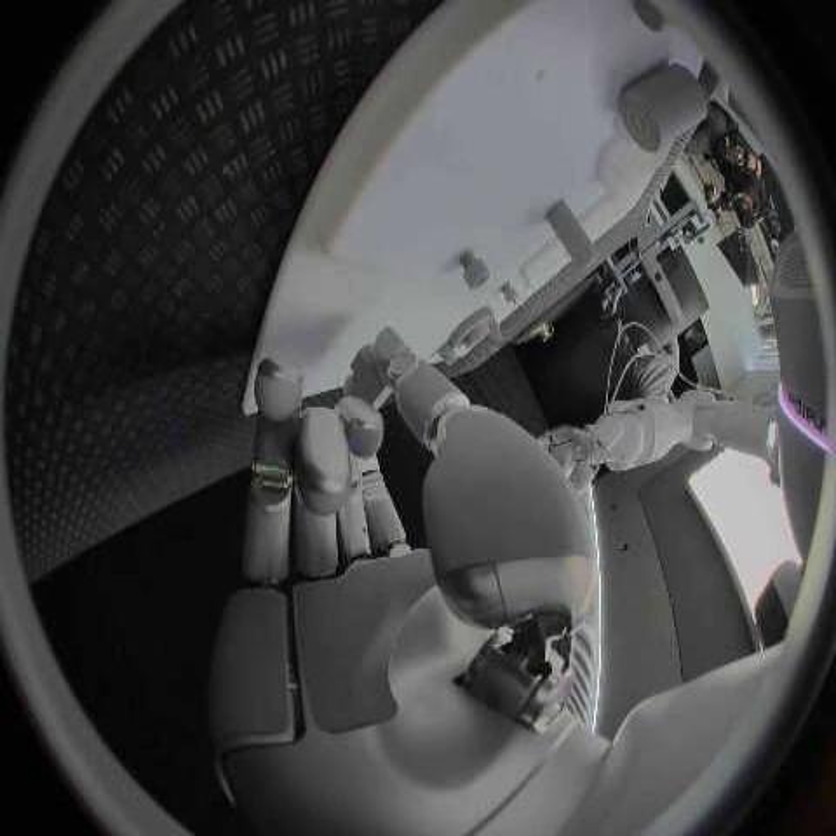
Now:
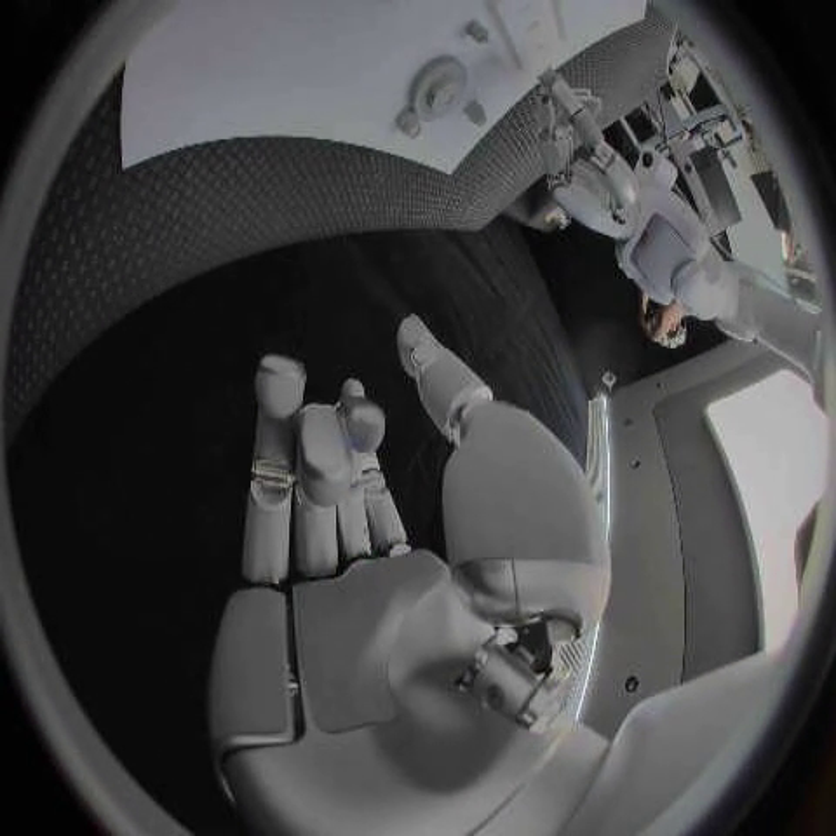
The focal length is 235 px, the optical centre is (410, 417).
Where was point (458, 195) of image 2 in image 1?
[464, 359]
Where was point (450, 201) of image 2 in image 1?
[457, 364]
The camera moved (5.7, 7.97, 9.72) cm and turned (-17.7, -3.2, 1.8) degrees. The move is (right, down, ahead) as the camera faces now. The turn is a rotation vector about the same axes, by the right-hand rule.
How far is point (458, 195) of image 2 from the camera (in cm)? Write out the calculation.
Same point in image 1: (464, 359)
Lens distortion: too large to triangulate
Estimated depth ≈ 39.3 cm
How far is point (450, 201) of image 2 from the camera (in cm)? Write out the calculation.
Same point in image 1: (457, 364)
Lens distortion: too large to triangulate
Estimated depth ≈ 39.6 cm
